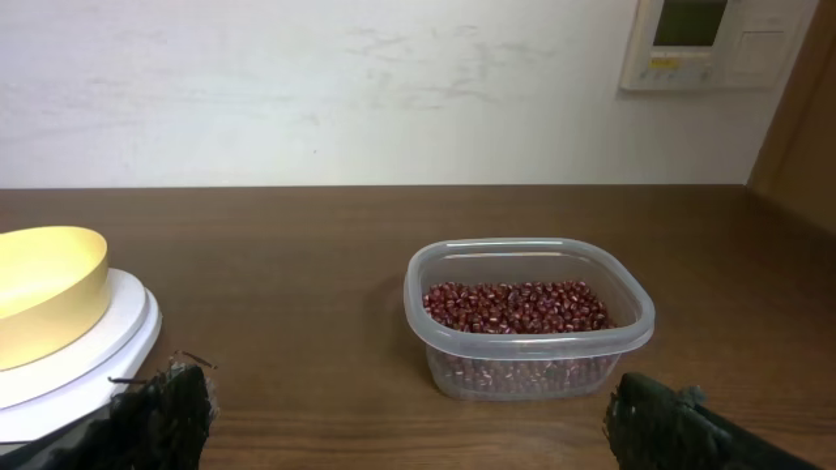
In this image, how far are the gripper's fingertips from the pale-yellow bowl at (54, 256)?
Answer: Approximately 0.365 metres.
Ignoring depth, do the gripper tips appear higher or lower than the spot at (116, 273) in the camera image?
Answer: Lower.
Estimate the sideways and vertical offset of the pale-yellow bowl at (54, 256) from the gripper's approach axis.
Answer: 0.283 metres left, 0.080 metres down.
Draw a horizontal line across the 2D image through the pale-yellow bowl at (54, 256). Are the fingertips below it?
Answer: Yes.
